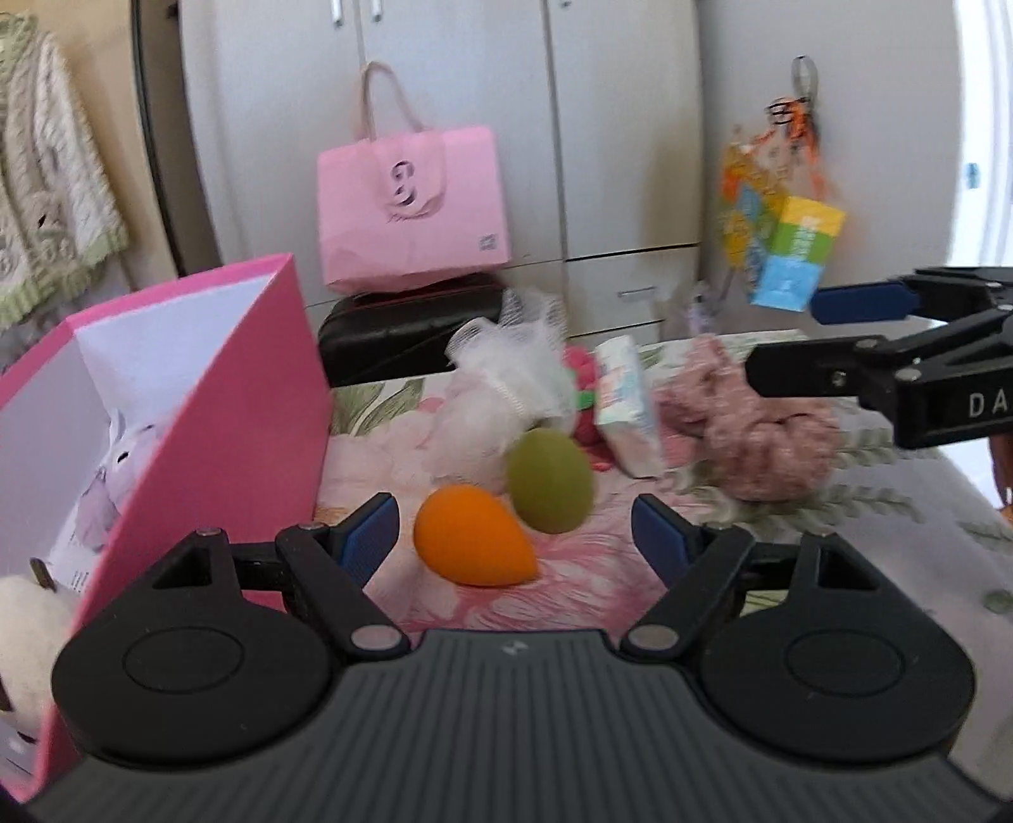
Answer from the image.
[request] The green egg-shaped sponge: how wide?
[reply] 3.9 cm
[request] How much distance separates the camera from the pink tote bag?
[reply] 74.1 cm
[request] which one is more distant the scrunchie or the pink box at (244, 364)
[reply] the scrunchie
